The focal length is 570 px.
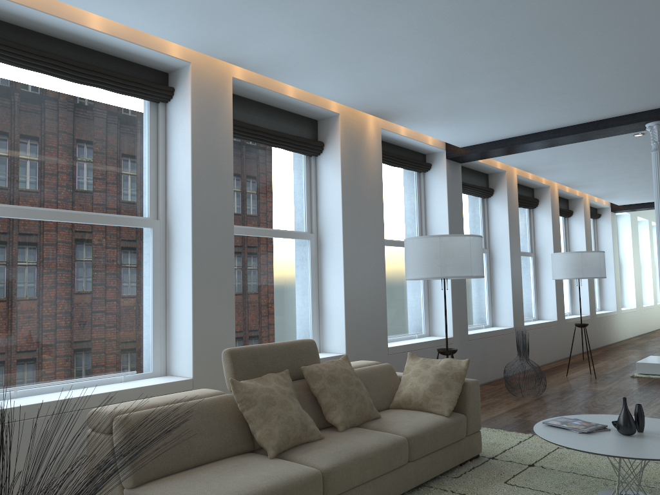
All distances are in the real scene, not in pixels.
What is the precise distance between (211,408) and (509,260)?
6302 millimetres

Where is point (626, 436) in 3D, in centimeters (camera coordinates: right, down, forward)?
(170, 108, 327)

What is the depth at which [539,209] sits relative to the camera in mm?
10072

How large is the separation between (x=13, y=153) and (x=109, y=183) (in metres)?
0.66

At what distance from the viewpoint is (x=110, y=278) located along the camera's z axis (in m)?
4.02

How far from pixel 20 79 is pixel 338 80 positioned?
2.32 m

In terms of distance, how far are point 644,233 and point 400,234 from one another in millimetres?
11791

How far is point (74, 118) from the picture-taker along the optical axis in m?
3.94

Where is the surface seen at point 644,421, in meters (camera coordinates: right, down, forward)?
(1.98, 1.10, 3.60)

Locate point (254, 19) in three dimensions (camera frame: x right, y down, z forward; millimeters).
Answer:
(-477, -1439, 3600)

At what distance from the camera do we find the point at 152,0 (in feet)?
11.0

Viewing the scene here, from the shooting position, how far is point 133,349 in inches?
162

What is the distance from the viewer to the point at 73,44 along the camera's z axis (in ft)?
12.7

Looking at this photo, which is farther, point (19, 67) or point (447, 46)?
point (447, 46)

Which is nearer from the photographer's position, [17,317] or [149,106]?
[17,317]

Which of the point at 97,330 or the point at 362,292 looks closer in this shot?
the point at 97,330

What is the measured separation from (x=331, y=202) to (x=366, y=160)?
0.63 meters

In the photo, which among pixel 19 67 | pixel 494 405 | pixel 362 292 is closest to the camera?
pixel 19 67

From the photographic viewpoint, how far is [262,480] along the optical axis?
2.71 m

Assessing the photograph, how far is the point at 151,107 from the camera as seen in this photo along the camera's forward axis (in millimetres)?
4401

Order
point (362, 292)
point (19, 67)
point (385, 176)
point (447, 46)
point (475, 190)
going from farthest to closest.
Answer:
point (475, 190) > point (385, 176) > point (362, 292) > point (447, 46) > point (19, 67)

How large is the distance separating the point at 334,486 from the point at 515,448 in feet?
6.88

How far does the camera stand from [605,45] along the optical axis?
413 centimetres
